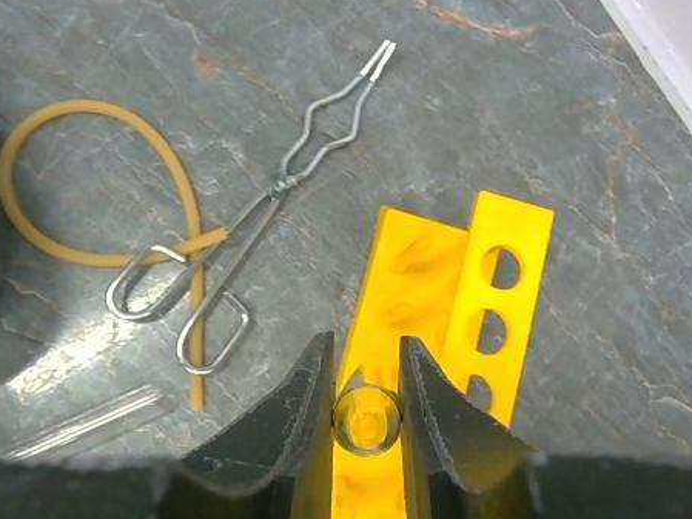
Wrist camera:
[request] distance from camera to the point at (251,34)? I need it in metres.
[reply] Its depth is about 0.395 metres.
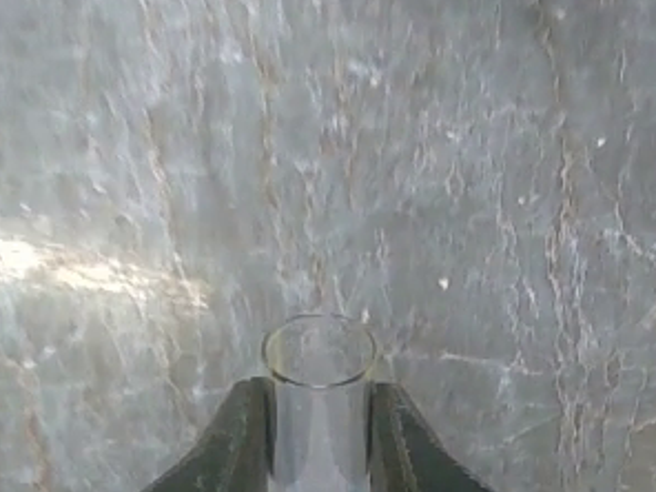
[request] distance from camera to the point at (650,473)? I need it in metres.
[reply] Its depth is about 0.276 metres.
